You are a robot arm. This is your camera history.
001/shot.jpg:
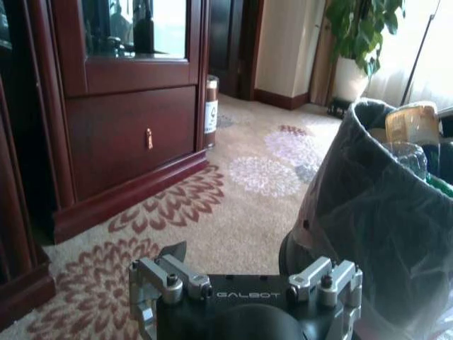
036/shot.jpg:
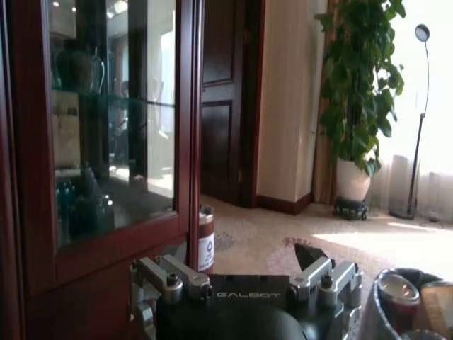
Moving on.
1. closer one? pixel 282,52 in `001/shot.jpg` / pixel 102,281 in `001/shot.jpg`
pixel 102,281 in `001/shot.jpg`
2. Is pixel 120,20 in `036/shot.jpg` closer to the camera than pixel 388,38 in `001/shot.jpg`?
yes
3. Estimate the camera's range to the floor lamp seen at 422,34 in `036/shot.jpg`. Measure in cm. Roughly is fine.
215 centimeters
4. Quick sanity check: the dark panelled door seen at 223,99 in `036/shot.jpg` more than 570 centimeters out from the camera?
no
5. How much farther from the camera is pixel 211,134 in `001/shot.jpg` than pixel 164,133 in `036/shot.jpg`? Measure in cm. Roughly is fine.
42 centimeters
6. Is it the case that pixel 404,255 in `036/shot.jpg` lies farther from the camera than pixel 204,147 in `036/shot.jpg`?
no
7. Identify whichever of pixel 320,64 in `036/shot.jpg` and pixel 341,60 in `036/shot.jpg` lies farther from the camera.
pixel 320,64 in `036/shot.jpg`
